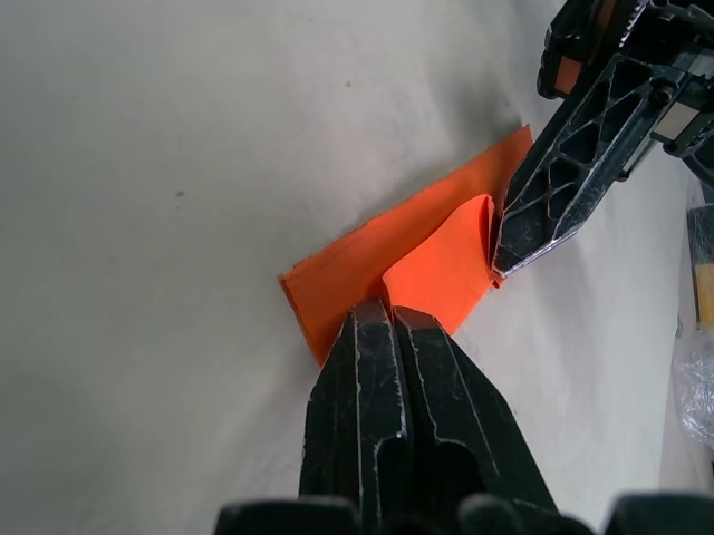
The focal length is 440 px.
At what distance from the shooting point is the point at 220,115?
3.63 inches

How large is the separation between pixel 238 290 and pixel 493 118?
134 mm

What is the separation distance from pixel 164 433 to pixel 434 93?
130mm

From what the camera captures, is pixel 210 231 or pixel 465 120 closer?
pixel 210 231

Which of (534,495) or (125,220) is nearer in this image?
(534,495)

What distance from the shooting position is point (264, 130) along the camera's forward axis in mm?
100

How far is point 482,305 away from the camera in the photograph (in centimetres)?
14.8

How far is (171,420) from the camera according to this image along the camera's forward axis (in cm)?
7.9

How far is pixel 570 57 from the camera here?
0.162 m

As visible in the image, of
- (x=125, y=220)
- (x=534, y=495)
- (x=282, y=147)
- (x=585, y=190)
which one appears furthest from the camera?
(x=585, y=190)

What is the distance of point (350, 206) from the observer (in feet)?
0.383

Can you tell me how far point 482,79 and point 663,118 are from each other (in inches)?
2.59

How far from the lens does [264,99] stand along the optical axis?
0.101 m

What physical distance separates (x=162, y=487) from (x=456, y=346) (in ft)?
0.191

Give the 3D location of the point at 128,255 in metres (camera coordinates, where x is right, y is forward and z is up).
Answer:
(-0.041, 0.077, 0.001)

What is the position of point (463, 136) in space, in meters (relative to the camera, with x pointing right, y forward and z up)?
(0.039, 0.158, 0.046)

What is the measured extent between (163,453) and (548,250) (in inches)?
4.86

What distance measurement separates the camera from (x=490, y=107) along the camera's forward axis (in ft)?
0.579

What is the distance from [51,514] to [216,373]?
32 mm

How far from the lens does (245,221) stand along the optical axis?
94mm

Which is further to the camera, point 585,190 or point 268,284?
point 585,190

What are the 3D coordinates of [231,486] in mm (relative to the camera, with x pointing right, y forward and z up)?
(-25, 86, -44)

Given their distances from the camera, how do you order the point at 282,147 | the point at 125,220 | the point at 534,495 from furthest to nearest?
the point at 282,147 → the point at 125,220 → the point at 534,495
